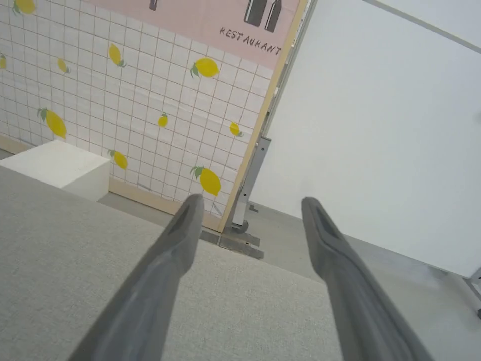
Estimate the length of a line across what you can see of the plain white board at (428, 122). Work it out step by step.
True span ≈ 81.1 cm
Edge pixels: (384, 247), (457, 43)
Span in the image = √((457 − 384)² + (247 − 43)²) = 217 px
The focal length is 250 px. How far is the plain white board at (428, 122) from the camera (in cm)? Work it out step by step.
Depth = focal length × true span / span in the image = 250 × 81.1 / 217 = 93.4 cm
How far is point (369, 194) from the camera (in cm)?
99.7
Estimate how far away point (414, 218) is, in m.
1.017
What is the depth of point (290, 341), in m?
0.300
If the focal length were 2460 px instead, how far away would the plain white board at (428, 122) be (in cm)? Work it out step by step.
Depth = focal length × true span / span in the image = 2460 × 81.1 / 217 = 919.4 cm
